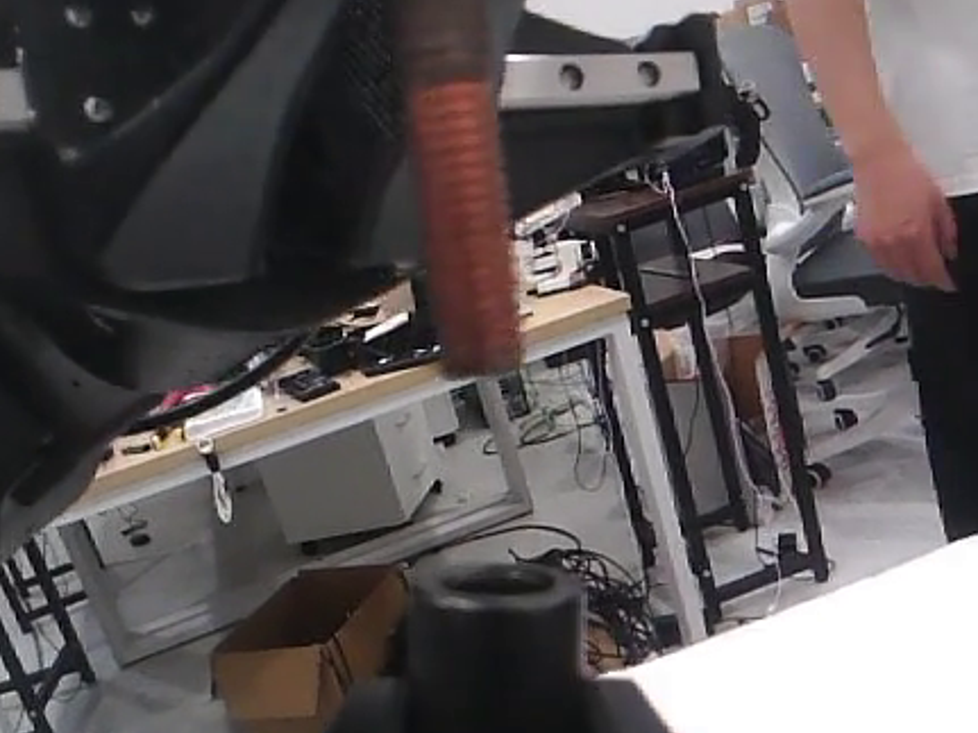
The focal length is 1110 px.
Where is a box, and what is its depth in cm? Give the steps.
Pixel: (287, 668)
Edge pixels: (238, 727), (397, 568)
Size in the image = √((397 − 238)² + (727 − 568)²) = 225 px
Actual size ≈ 42.7 cm
Depth = focal length × actual size ÷ size in the image = 1110 × 42.7 ÷ 225 = 210.7 cm
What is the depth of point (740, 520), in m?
2.57
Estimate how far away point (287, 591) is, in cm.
227.6
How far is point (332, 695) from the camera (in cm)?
201.9
